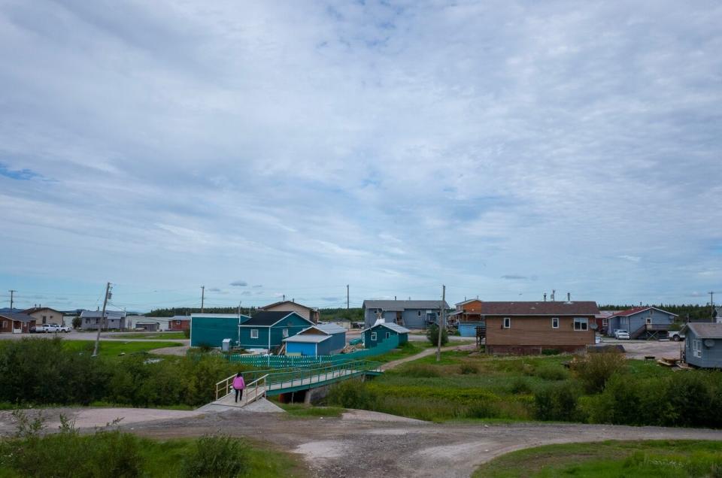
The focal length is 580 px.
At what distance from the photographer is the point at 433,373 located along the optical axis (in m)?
39.8

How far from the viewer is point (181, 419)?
21734mm

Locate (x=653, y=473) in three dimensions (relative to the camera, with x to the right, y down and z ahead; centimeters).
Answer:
(640, 512, 1262)

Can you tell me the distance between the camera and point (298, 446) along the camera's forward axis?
16906mm

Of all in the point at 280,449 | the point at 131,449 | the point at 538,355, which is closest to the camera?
the point at 131,449

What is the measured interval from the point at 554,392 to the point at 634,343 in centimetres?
4598

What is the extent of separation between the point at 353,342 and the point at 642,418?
49.1 meters

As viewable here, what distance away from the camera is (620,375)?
24.1m

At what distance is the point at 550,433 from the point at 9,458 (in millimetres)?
15833

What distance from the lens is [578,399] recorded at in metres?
25.9

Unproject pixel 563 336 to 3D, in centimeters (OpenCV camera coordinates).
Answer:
(1932, 928, 5503)

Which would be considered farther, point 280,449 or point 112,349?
point 112,349

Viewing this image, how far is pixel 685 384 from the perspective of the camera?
2238 centimetres

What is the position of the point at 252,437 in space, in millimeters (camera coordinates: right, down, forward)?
(-3421, 6238, 18172)

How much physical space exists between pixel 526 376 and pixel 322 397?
13859 millimetres

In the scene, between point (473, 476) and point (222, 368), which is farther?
point (222, 368)

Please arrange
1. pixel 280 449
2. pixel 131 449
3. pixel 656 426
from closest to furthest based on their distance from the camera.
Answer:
1. pixel 131 449
2. pixel 280 449
3. pixel 656 426

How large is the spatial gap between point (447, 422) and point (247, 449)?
10.9 meters

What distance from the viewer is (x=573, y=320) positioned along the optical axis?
5491cm

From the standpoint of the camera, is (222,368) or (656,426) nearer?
(656,426)

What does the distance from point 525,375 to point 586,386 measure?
9607 millimetres

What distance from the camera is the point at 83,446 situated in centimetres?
1291

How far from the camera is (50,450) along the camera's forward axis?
41.5 feet
